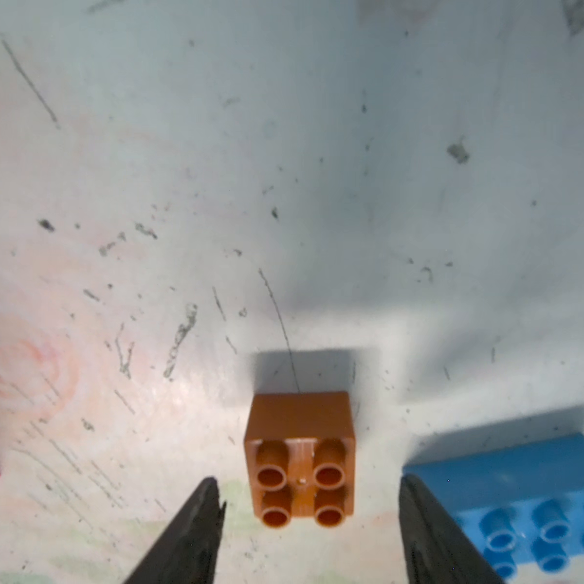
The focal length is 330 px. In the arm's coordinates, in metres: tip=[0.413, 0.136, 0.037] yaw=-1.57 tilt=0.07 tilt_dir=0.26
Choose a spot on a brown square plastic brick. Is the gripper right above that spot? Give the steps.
Brown square plastic brick: at (299, 441)
Where the gripper would land: (304, 482)
Gap right in the image ≈ -0.001 m
Gap up in the image ≈ 0.014 m
Image right, in the arm's axes = (cos(yaw), sin(yaw)) = (cos(-1.57), sin(-1.57)) = (0.001, -1.000)
Image up, in the arm's axes = (-sin(yaw), cos(yaw)) = (1.000, 0.001)
Move = gap right × image right + gap up × image up = -0.001 × (0.001, -1.000) + 0.014 × (1.000, 0.001) = (0.014, 0.001) m
New position = tip + move = (0.413, 0.136) + (0.014, 0.001) = (0.427, 0.137) m
Distance to move = √(0.014² + 0.001²) = 0.014 m
Lined up (within 0.02 m)? 0.014 < 0.02, so yes
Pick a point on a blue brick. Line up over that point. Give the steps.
Blue brick: at (532, 500)
Where the gripper would land: (304, 482)
Gap right in the image ≈ 0.073 m
Gap up in the image ≈ -0.011 m
Image right, in the arm's axes = (cos(yaw), sin(yaw)) = (cos(-1.57), sin(-1.57)) = (0.001, -1.000)
Image up, in the arm's axes = (-sin(yaw), cos(yaw)) = (1.000, 0.001)
Move = gap right × image right + gap up × image up = 0.073 × (0.001, -1.000) + (-0.011) × (1.000, 0.001) = (-0.011, -0.073) m
New position = tip + move = (0.413, 0.136) + (-0.011, -0.073) = (0.402, 0.063) m
Distance to move = √((-0.011)² + (-0.073)²) = 0.074 m
Lined up before moving (within 0.02 m)? 0.074 ≥ 0.02, so no
